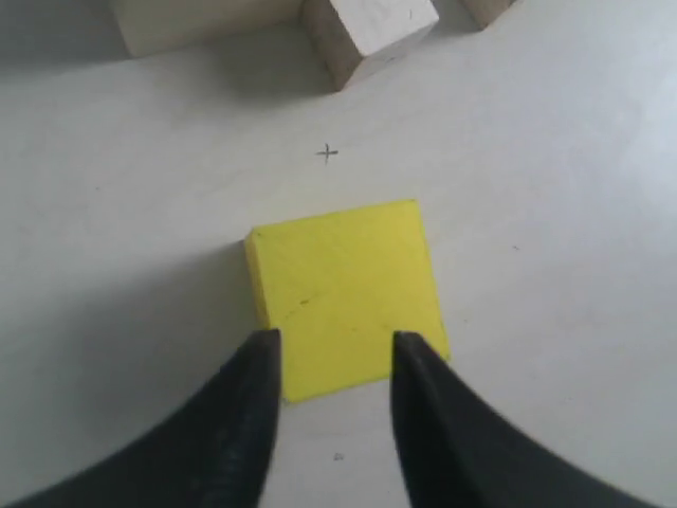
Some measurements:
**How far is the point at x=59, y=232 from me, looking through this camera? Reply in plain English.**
Looks like 213 millimetres.

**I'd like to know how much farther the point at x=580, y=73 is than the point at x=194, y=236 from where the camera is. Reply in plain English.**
Estimated 53 millimetres.

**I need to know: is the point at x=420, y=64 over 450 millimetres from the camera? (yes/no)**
No.

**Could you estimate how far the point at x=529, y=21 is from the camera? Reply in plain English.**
About 275 millimetres.

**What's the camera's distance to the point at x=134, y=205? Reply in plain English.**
It's about 221 millimetres away.

